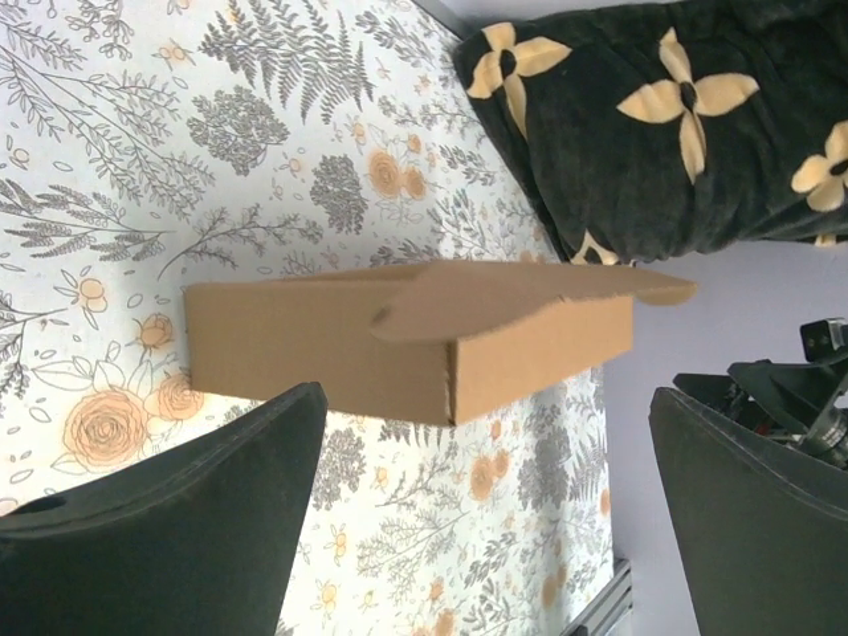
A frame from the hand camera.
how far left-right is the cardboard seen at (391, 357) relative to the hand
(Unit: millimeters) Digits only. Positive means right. -45
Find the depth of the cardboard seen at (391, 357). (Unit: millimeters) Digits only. 252
